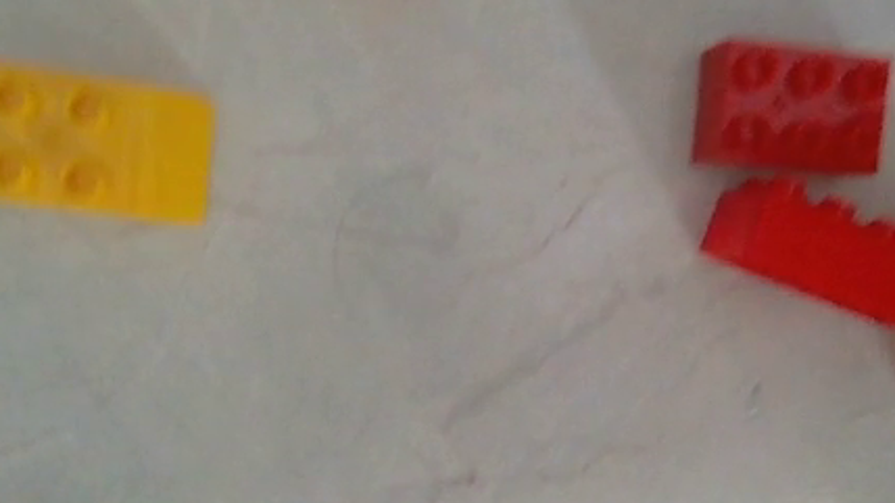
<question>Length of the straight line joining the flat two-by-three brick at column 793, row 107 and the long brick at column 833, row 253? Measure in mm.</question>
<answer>roughly 41 millimeters</answer>
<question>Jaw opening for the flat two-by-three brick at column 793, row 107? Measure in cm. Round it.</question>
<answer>Somewhere near 3 centimeters.</answer>
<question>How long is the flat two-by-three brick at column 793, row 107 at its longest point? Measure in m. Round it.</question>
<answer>It's about 0.05 meters long.</answer>
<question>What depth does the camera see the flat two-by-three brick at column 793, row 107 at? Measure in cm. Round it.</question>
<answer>Approximately 22 centimeters.</answer>
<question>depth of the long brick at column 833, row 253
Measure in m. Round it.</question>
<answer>I'd say 0.21 meters.</answer>
